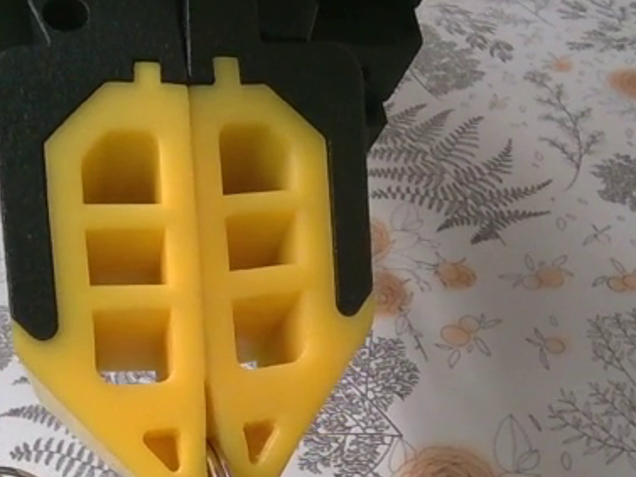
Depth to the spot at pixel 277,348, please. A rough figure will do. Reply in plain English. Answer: Seen from the camera, the spot at pixel 277,348 lies at a depth of 10 centimetres.
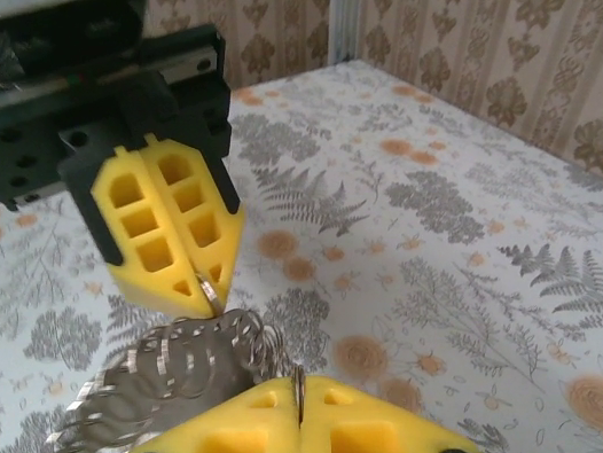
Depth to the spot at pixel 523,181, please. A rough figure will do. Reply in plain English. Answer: Seen from the camera, the spot at pixel 523,181 lies at a depth of 53 centimetres.
